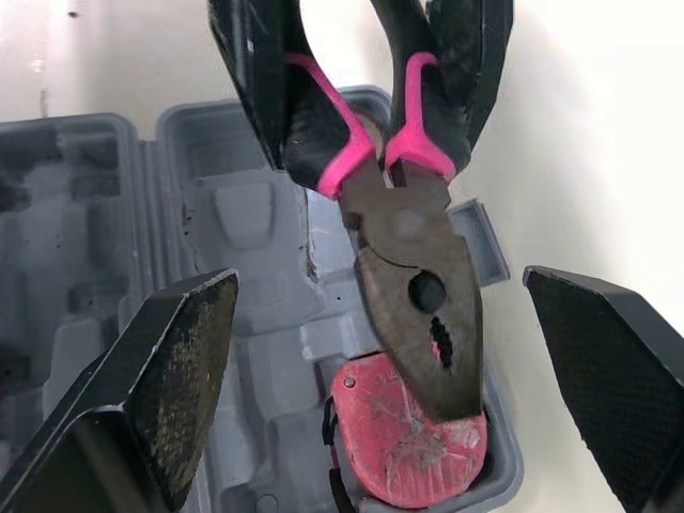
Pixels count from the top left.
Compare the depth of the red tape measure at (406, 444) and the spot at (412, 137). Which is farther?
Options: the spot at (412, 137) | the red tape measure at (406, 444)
the red tape measure at (406, 444)
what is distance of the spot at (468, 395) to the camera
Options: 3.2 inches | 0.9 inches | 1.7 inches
3.2 inches
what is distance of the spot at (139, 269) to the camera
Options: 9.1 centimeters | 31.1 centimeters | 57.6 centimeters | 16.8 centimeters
16.8 centimeters
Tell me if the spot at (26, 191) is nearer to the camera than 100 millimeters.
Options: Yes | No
No
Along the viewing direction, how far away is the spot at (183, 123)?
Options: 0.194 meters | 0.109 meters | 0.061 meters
0.194 meters
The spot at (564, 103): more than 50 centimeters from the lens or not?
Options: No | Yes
No
